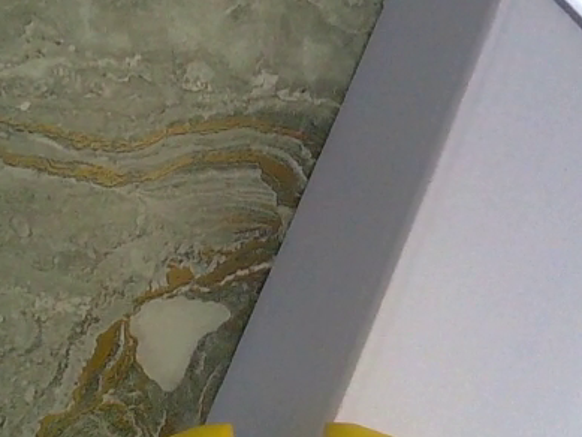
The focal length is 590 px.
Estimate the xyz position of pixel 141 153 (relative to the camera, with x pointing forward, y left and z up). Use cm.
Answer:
(11.6, 3.0, 1.3)

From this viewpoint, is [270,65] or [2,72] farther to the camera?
[270,65]

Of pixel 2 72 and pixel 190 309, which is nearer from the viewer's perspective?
pixel 2 72

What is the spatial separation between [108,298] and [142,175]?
25 millimetres

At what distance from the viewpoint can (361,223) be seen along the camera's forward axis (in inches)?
4.33

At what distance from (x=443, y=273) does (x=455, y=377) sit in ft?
0.065

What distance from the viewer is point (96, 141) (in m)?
0.112

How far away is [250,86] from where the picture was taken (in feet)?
0.417

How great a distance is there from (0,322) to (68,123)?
0.127 ft

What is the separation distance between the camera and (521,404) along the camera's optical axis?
0.116 m

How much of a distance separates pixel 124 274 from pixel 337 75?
0.217 ft

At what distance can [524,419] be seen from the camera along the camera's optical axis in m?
0.117

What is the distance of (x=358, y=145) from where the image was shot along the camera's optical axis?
12.3 cm

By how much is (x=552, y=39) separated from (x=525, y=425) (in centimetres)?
7.5

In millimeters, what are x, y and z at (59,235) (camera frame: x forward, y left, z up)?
(109, 44, -3)

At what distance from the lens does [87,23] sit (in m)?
0.110

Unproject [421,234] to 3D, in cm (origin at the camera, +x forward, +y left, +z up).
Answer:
(10.0, -2.2, -0.3)

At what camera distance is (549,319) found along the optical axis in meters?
0.118

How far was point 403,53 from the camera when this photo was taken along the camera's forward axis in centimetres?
12.4

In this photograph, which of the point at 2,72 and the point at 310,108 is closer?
the point at 2,72

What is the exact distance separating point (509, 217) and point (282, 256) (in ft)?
0.156
